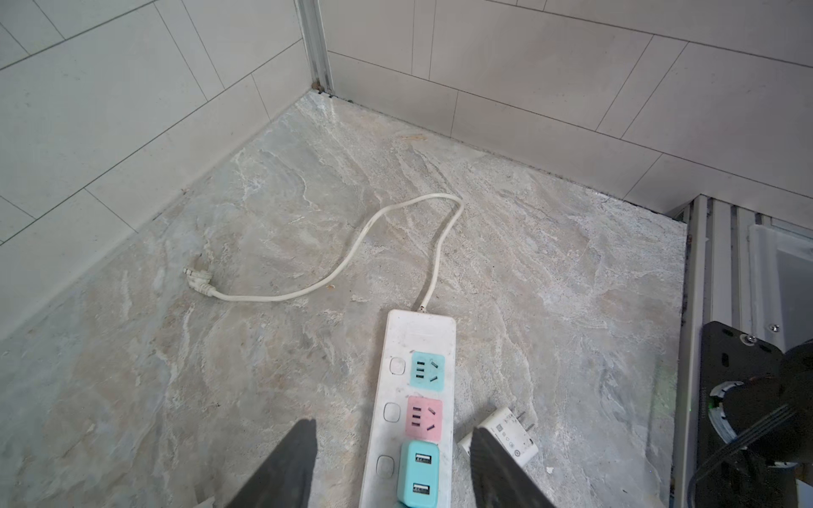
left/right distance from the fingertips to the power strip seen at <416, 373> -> right by 0.8 in
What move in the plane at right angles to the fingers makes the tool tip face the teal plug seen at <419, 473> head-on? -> right by 0.7 in, down by 5.5 in
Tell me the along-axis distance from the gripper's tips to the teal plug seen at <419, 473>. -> 2.5 in
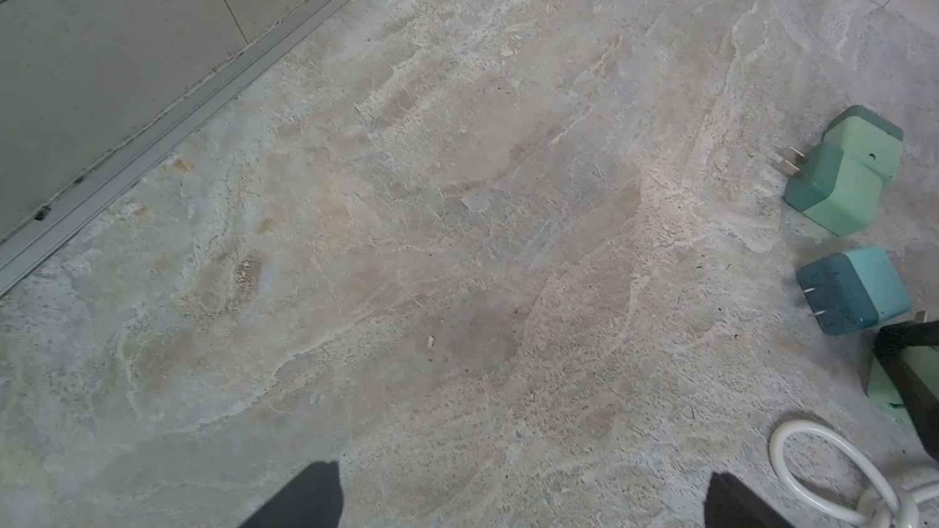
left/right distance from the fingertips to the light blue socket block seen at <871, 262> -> right by 8.1 in
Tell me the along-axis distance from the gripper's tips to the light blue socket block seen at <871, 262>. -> 6.0 in
